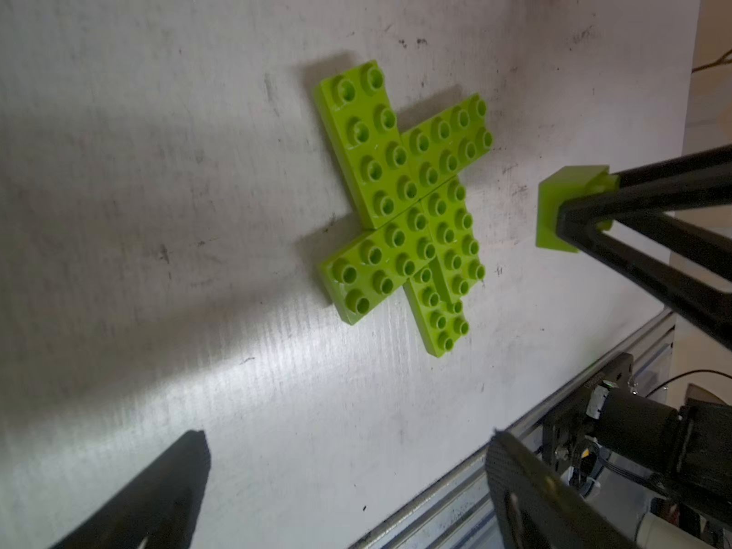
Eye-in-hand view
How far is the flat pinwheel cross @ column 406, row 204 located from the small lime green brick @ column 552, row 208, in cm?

Roughly 7.2 centimeters

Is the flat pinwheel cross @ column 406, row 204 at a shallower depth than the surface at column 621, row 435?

Yes

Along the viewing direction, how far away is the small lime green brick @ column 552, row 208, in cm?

Roughly 15.8 centimeters

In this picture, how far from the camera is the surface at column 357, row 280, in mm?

Roughly 139 millimeters

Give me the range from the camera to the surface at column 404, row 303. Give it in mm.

Roughly 189 millimeters

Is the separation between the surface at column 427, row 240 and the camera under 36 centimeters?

Yes

